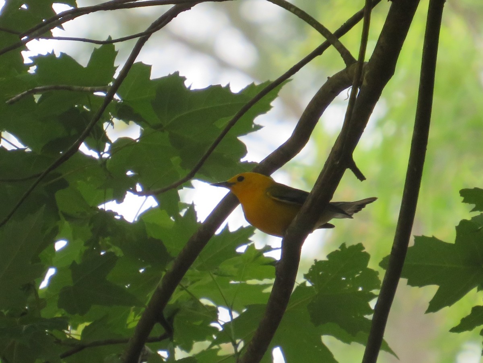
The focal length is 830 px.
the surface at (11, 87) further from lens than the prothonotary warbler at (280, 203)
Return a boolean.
false
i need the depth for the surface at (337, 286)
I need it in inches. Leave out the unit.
23.4
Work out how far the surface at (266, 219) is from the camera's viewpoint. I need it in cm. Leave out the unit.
72.4
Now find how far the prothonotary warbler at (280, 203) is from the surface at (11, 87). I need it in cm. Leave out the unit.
26.1
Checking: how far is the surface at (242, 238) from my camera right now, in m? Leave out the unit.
0.631
